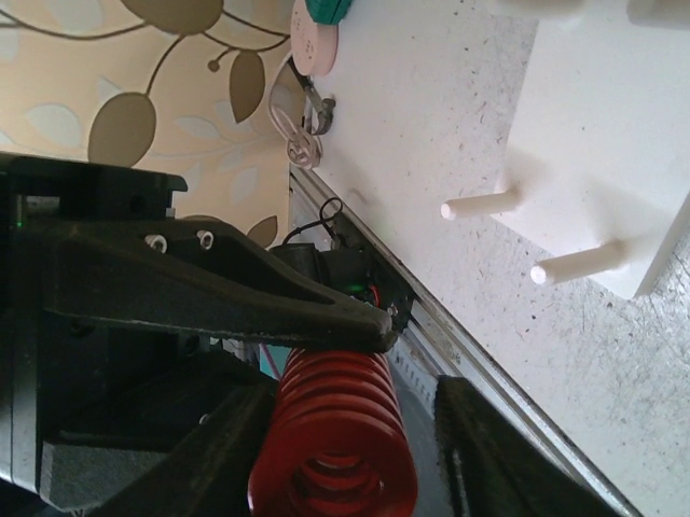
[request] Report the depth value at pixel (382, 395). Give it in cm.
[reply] 9.4 centimetres.
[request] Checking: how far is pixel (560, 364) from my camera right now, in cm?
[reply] 29.6 centimetres.
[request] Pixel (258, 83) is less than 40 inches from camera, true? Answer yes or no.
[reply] Yes.
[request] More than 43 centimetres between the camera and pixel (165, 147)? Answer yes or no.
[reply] Yes.
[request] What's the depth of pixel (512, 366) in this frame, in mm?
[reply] 339 millimetres.
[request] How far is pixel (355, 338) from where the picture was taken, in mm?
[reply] 109 millimetres.
